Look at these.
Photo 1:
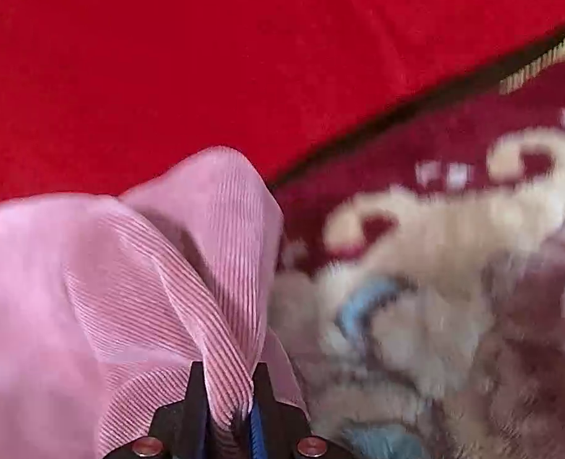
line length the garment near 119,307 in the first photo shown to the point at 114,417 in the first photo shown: 3.9 centimeters
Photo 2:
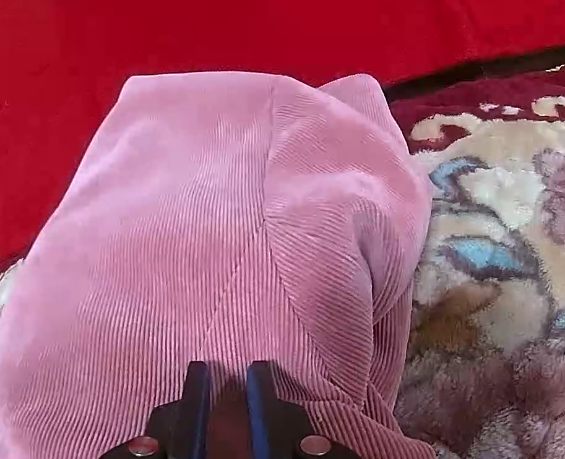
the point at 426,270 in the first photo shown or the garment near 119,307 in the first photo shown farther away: the point at 426,270 in the first photo shown
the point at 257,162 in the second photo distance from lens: 17.2 centimeters
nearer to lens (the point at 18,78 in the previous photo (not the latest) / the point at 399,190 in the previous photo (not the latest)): the point at 399,190 in the previous photo (not the latest)
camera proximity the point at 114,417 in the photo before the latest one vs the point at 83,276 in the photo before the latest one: the point at 114,417 in the photo before the latest one
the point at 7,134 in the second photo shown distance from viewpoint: 48.8 centimeters
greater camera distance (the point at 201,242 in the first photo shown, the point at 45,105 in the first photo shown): the point at 45,105 in the first photo shown
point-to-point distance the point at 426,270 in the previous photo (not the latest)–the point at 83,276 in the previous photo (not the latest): 14.7 centimeters
